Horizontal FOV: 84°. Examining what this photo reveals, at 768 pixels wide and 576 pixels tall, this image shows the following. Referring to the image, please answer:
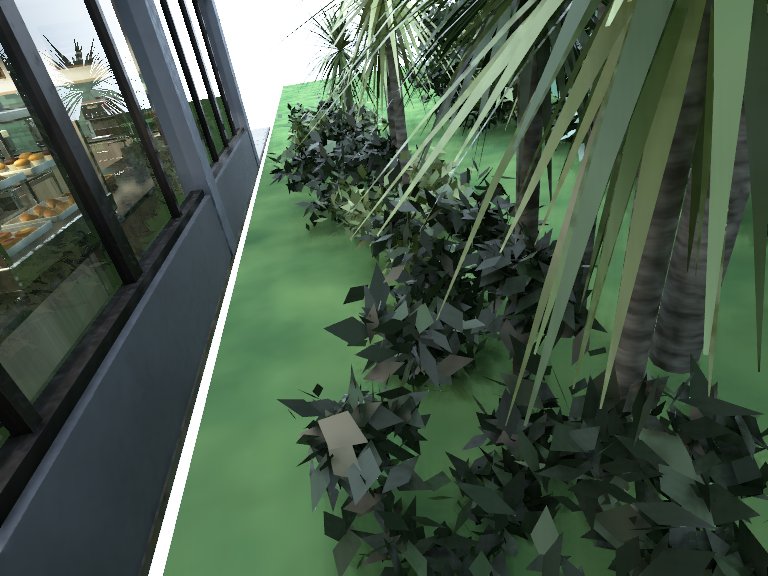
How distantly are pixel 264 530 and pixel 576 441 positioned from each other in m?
1.41

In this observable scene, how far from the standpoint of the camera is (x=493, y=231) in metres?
2.39

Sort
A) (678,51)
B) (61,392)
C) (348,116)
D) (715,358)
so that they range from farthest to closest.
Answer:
(348,116) > (715,358) > (61,392) > (678,51)

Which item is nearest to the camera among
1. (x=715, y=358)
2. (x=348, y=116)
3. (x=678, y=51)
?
(x=678, y=51)

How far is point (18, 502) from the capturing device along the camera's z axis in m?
1.14

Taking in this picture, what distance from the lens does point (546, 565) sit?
98.9cm

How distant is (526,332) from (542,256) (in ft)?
1.03

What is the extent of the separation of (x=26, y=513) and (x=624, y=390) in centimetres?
168.5

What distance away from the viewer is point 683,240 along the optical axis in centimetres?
171.1

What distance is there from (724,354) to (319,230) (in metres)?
3.62

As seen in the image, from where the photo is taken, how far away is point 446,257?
2193mm

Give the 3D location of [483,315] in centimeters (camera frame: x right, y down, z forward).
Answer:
(42.7, 11.8, 182.5)

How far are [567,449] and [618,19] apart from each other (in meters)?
0.82

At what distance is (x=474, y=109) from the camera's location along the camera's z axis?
776.4 cm

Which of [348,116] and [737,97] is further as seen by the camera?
[348,116]

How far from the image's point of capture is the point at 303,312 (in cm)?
322.6

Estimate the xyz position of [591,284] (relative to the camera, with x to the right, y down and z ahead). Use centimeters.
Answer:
(147.2, -2.5, 301.6)

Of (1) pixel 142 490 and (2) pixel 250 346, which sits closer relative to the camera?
(1) pixel 142 490

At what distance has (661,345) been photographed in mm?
1966

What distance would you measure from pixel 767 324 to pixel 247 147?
20.904ft

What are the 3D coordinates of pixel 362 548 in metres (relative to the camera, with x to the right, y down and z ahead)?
(-0.083, 1.012, 1.652)

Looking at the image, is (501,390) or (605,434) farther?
(501,390)

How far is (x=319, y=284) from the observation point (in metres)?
3.58
